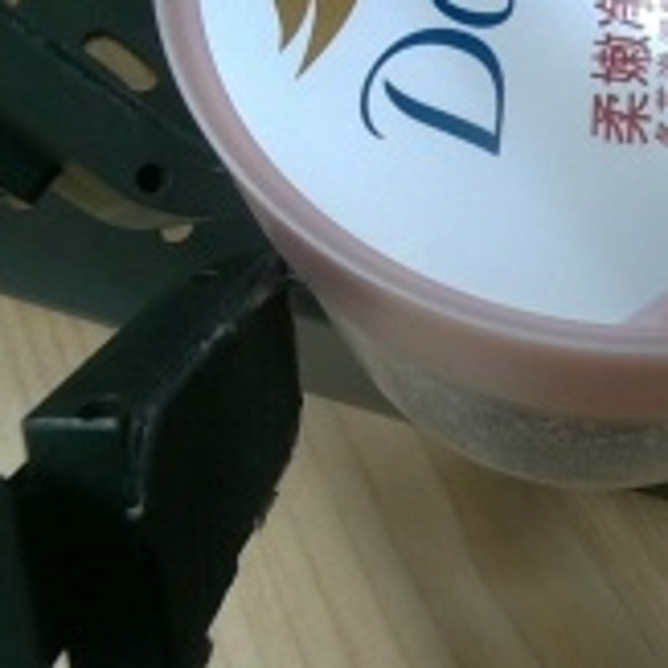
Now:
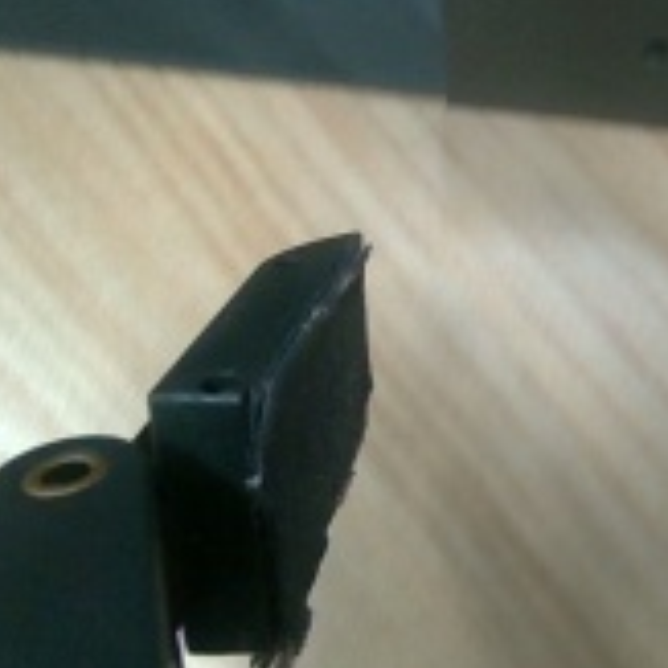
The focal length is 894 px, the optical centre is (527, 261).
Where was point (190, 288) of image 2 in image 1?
hidden
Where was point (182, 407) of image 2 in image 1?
on the gripper
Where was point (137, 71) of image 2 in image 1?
[33, 313]
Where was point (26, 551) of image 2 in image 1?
on the gripper
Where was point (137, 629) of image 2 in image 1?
on the gripper
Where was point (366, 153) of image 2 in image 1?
hidden
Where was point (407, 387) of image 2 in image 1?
hidden
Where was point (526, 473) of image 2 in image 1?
out of view
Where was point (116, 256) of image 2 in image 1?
out of view
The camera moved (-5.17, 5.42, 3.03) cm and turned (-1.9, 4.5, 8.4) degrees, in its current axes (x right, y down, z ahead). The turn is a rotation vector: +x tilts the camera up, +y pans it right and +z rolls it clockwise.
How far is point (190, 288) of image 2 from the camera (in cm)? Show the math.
Same point in image 1: hidden, so can't triangulate
Depth by eye ≈ 13.5 cm
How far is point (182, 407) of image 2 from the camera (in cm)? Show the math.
Same point in image 1: it moves with the camera, so can't triangulate
Depth by eye ≈ 6.3 cm
